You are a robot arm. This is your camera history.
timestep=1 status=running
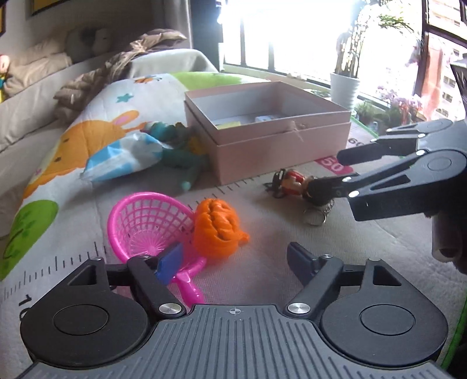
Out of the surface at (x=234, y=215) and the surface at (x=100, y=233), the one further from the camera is the surface at (x=100, y=233).
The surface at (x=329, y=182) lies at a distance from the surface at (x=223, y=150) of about 0.112m.
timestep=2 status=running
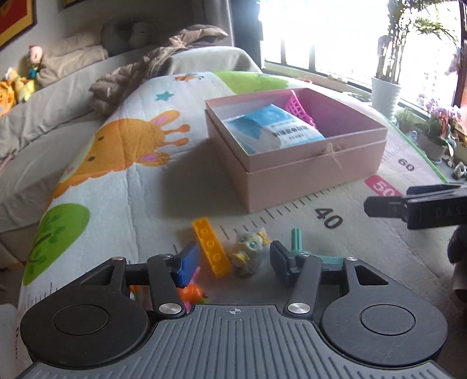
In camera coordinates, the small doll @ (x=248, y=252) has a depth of 0.166m.
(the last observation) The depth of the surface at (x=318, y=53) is 2.341m.
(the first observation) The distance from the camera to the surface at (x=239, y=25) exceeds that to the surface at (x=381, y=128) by 1.283m.
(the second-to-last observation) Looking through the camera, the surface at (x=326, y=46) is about 1.957m away.
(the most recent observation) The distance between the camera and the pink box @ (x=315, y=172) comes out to 0.217m.
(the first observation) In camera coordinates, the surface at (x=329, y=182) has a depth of 0.162m.
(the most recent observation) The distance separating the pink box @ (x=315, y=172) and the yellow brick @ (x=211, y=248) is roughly 0.129m.
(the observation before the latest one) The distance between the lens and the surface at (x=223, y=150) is 0.224m.
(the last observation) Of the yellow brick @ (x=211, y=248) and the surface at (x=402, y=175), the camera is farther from the surface at (x=402, y=175).
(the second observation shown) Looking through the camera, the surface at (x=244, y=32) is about 1.010m away.
